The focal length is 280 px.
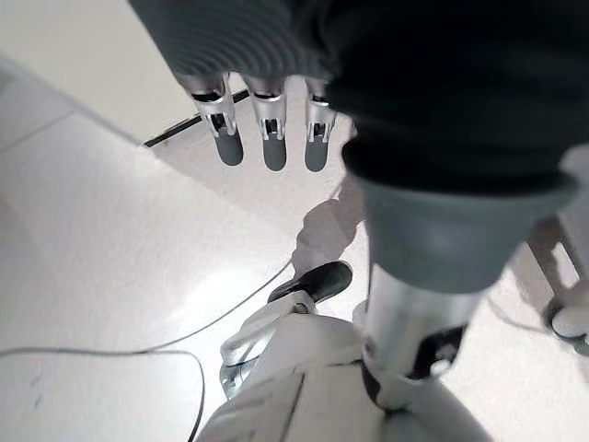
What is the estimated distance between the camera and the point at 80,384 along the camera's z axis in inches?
25.55

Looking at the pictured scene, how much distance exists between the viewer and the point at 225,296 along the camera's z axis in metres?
0.624

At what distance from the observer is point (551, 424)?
0.579 metres

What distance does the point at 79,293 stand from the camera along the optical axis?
0.642 meters

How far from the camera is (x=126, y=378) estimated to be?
64.1cm

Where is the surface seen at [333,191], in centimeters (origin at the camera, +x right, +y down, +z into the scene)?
(9.4, -11.0, 61.3)

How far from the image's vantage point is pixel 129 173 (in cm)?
62.3

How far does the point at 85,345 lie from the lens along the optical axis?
2.122 ft

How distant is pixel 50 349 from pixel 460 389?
913mm

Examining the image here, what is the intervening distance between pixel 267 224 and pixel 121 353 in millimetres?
443

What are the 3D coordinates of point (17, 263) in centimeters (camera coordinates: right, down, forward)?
(-62.3, 5.0, 64.6)

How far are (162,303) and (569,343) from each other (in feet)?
2.811

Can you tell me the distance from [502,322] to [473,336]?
0.064 metres

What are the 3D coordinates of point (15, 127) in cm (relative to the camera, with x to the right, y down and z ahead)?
(-61.5, -25.5, 63.3)

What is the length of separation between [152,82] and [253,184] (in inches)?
9.82

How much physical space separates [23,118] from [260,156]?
0.537 metres

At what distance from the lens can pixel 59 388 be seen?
2.142 feet

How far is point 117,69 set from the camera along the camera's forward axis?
43.3 centimetres
